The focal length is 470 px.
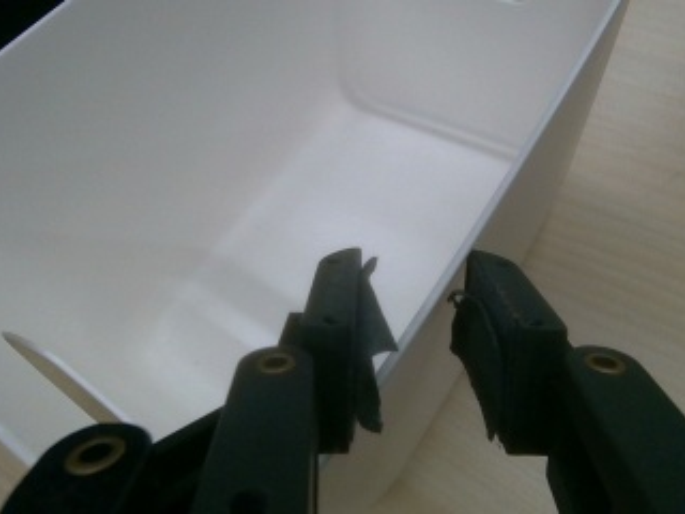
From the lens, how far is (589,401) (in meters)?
0.059

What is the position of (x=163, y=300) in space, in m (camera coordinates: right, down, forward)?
(-0.101, 0.025, 0.270)

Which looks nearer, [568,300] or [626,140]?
[568,300]

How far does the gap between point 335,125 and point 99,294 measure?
178 mm

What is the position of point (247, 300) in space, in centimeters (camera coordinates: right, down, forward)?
(-5.4, 2.5, 26.9)

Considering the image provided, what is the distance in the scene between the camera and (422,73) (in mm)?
284

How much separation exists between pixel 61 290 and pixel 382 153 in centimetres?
19.5

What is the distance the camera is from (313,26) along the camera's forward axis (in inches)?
11.20

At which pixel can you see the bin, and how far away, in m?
[135,193], 0.240 m

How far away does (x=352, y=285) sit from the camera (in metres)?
0.088

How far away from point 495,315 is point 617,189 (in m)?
0.234

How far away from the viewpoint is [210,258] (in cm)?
28.5

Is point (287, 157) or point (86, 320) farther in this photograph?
point (287, 157)

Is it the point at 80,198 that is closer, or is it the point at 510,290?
the point at 510,290

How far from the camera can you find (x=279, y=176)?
12.01 inches

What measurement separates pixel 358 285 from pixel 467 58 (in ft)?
0.721

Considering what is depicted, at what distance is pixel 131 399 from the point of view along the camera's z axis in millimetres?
245

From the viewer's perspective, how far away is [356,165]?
30.1cm
